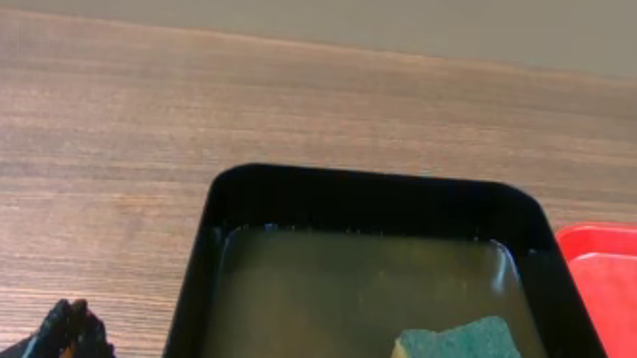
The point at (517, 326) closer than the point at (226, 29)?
Yes.

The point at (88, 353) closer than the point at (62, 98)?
Yes.

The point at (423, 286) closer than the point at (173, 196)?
Yes.

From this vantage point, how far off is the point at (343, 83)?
53.8 cm.

